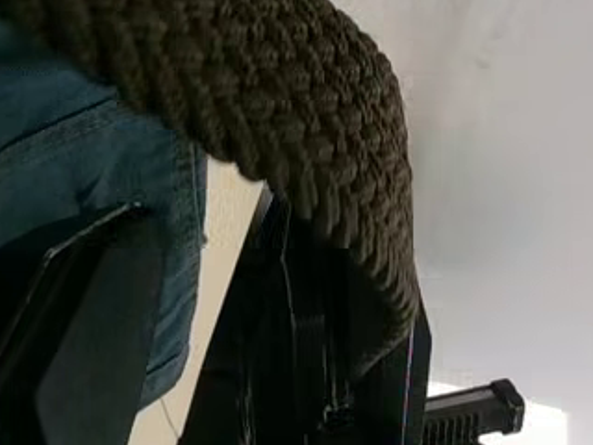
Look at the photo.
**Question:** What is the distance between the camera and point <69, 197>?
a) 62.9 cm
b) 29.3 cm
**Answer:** b

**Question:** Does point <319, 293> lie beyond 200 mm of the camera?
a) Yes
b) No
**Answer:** b

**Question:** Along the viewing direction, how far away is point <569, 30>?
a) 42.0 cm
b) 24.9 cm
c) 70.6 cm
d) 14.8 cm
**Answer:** c

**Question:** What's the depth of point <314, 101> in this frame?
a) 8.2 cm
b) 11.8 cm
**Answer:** a

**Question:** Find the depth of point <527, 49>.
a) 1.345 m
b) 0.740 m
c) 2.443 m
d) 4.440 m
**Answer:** b

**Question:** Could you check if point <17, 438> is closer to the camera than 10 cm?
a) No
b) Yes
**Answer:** b

